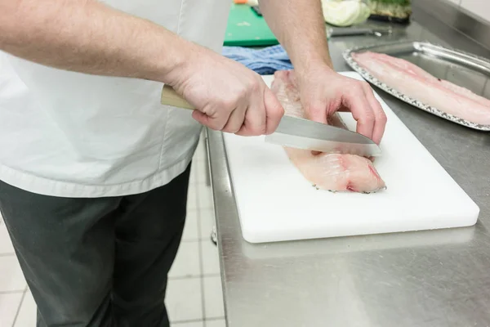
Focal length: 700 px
Input: Work out how far the blue cloth at pixel (x=260, y=58) is from the camera's viewpoint. In m, please.
Output: I'd estimate 1.290 m.
Input: I want to know how far the chef knife at pixel (x=300, y=132) is from the camera. In m, please.
Output: The chef knife at pixel (x=300, y=132) sits about 0.923 m away.
Input: How far does the fish fillet at pixel (x=325, y=162) sit from the chef knife at pixel (x=300, y=132) (m)?
Output: Around 0.054 m, point to point.
Input: the depth at the fish fillet at pixel (x=325, y=162) (m)?
Output: The fish fillet at pixel (x=325, y=162) sits about 0.940 m away.
Input: What distance separates the spot at pixel (x=126, y=270) from the spot at pixel (x=31, y=201) (m)?
Output: About 0.268 m.
